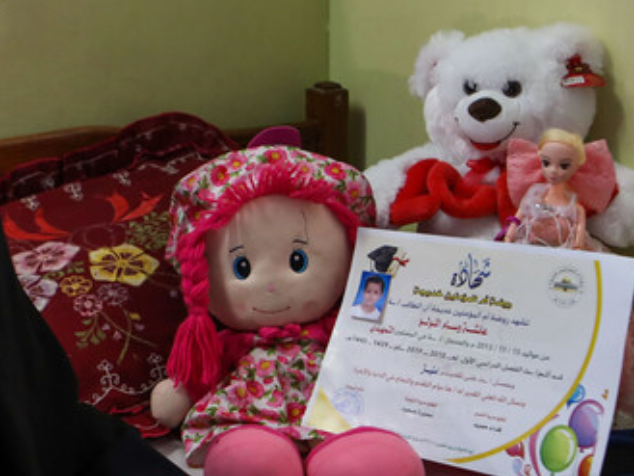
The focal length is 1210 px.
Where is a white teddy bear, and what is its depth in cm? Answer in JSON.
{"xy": [486, 128], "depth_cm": 133.5}
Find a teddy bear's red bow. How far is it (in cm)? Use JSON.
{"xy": [449, 193], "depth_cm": 137.4}
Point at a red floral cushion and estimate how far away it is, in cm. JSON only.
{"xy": [108, 253], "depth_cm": 144.4}
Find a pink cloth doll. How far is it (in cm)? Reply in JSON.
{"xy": [272, 338], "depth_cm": 135.6}
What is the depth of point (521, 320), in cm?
125.8
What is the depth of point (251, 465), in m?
1.18
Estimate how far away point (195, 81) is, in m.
1.77
